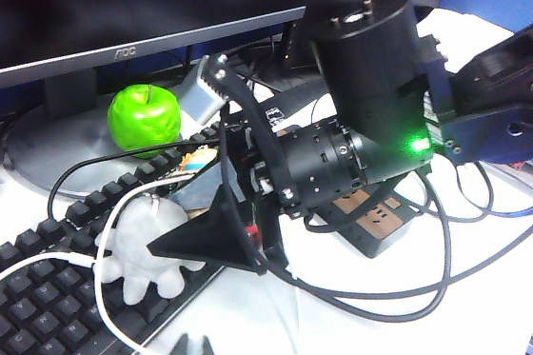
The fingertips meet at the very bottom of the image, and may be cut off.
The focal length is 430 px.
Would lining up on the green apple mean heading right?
no
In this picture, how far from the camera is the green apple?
46.0cm
